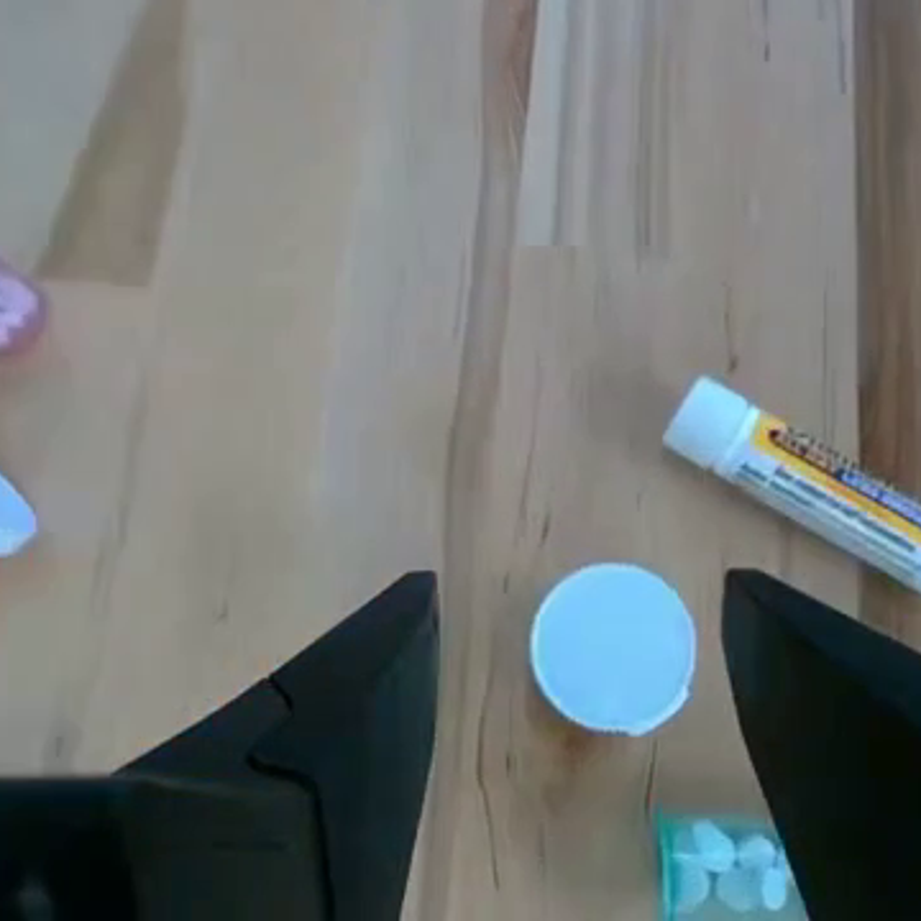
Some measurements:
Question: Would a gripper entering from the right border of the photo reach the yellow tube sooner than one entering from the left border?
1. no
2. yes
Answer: 2

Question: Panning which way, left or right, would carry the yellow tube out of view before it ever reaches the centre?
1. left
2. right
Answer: 1

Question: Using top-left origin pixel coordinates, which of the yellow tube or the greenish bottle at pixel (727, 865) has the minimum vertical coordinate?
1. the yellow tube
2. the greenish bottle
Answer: 1

